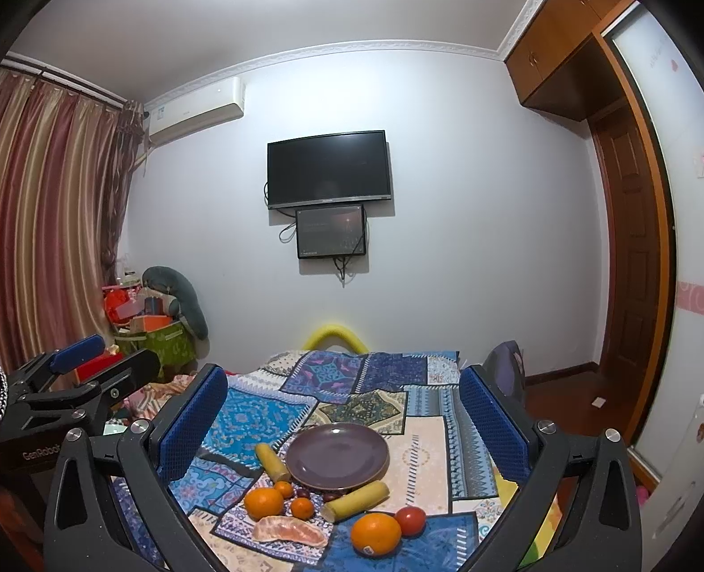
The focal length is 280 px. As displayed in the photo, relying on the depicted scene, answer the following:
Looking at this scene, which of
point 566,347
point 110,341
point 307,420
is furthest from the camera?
point 566,347

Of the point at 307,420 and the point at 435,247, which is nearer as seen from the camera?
the point at 307,420

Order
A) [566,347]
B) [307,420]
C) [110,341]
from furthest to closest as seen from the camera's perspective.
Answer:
[566,347] → [110,341] → [307,420]

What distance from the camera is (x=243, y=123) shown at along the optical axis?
5.096 feet

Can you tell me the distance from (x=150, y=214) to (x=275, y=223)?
3.585 feet

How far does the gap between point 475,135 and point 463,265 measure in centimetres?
86.5

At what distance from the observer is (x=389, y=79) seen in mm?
1454

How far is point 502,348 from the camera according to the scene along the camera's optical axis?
1443 millimetres

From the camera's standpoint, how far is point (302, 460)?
443mm

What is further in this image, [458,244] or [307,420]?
[458,244]

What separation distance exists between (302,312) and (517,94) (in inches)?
86.11

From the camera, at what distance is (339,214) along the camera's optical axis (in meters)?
1.505

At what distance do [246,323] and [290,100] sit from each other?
59.97 inches

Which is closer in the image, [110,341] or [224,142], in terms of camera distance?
[110,341]

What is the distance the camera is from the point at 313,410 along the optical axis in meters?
0.653

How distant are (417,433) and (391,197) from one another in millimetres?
1322

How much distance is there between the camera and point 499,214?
1506 mm

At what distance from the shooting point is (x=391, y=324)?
162.5 centimetres

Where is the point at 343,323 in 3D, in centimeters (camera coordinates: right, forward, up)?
(-5.0, 164.4, -22.4)

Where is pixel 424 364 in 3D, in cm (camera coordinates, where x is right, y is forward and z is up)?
(22.5, 81.4, -24.2)

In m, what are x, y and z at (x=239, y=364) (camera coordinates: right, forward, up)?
(-0.763, 1.719, -0.530)

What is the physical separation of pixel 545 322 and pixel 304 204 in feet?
5.778

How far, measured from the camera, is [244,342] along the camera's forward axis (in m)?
1.699
